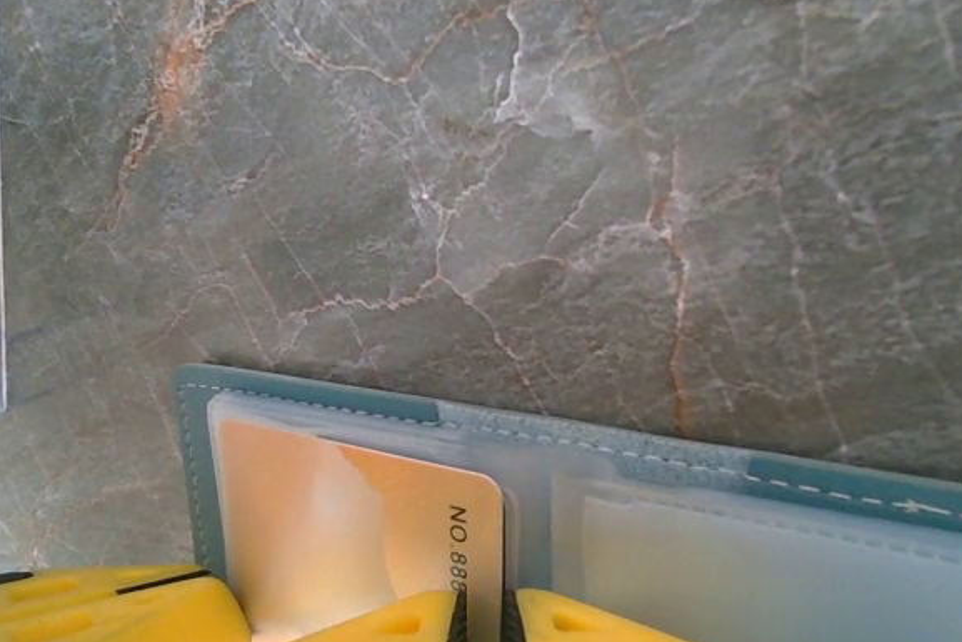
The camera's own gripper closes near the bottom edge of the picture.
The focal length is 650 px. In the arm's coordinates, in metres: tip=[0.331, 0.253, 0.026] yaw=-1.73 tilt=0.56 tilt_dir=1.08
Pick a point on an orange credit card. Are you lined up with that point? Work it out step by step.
Orange credit card: pixel (362, 521)
Spot straight below the gripper: (488, 617)
Gap right in the picture ≈ -0.023 m
Gap up in the picture ≈ 0.010 m
Picture right, in the arm's axes = (cos(yaw), sin(yaw)) = (cos(-1.73), sin(-1.73)) = (-0.159, -0.987)
Picture up, in the arm's axes = (-sin(yaw), cos(yaw)) = (0.987, -0.159)
Move = gap right × picture right + gap up × picture up = -0.023 × (-0.159, -0.987) + 0.010 × (0.987, -0.159) = (0.014, 0.021) m
Target = tip + move = (0.331, 0.253) + (0.014, 0.021) = (0.345, 0.274) m
Length of the move = √(0.014² + 0.021²) = 0.025 m
Lined up (within 0.02 m)? 0.025 ≥ 0.02, so no
